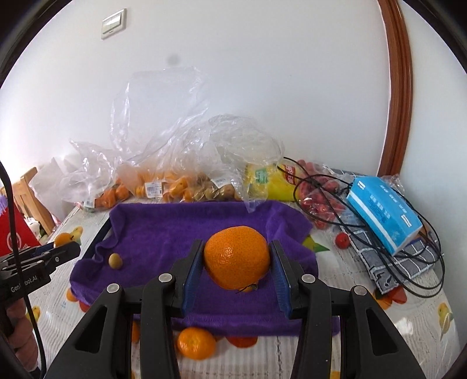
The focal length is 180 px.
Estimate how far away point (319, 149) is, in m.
0.439
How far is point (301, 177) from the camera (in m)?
0.375
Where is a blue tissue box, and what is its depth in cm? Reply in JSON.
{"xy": [388, 215], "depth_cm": 21.6}
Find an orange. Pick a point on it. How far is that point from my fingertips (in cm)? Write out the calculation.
Where the fingertips would meet: pixel (238, 247), depth: about 12.9 cm
Orange: pixel (237, 259), depth: about 9.4 cm
Forward = object depth - fingertip depth = 9.4 - 12.9 = -3.5 cm
Right of the fingertips: about -0.1 cm
Down from the fingertips: about -0.3 cm
Total distance = sqrt(forward^2 + right^2 + down^2) = sqrt((-3.5)^2 + (-0.1)^2 + (-0.3)^2) = 3.5 cm
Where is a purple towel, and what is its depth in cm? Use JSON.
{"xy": [151, 236], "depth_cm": 29.7}
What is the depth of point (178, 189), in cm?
37.4
